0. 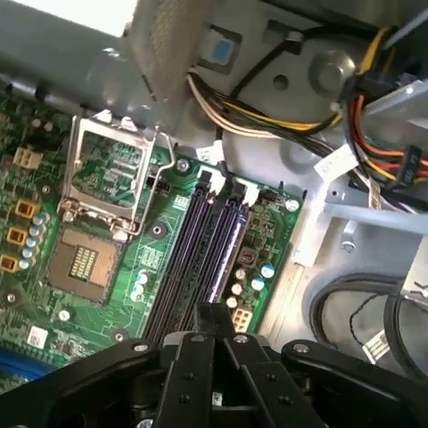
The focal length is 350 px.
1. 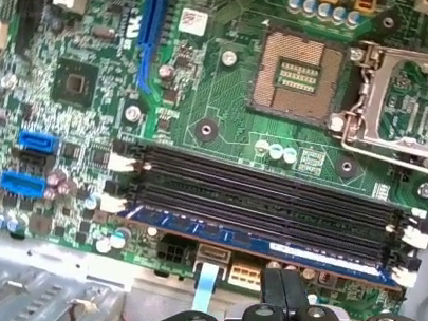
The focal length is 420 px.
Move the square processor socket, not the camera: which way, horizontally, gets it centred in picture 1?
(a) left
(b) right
(a) left

